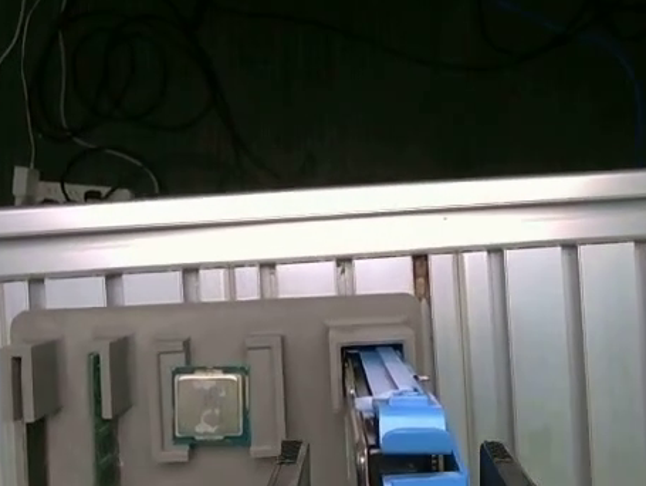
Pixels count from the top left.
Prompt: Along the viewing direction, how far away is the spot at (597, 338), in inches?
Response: 11.3 inches.

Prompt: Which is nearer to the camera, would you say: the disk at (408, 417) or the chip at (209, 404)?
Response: The disk.

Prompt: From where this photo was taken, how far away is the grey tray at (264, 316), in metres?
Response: 0.285 metres.

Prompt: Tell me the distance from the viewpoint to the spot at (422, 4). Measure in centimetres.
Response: 112.6 centimetres.

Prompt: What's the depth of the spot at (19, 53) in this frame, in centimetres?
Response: 116.7 centimetres.

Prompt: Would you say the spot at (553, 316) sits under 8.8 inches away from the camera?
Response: No.

